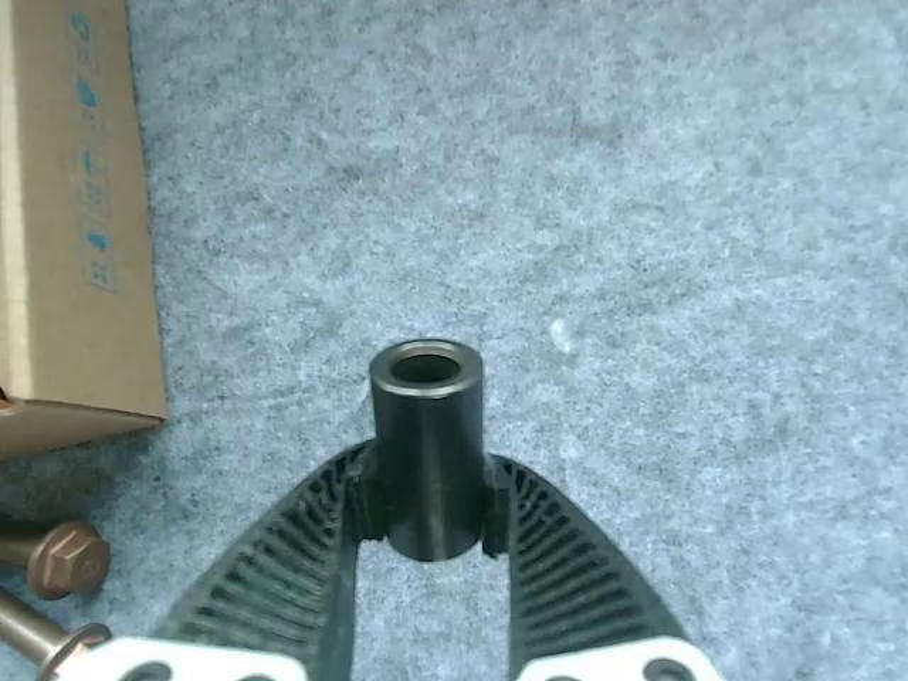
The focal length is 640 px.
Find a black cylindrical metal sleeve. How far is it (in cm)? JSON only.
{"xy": [417, 443], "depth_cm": 10.4}
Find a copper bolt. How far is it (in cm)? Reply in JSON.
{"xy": [64, 561], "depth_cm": 16.3}
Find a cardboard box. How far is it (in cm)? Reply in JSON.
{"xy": [80, 344], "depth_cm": 15.4}
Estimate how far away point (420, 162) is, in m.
0.189
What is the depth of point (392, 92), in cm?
19.5
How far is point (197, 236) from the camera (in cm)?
19.4
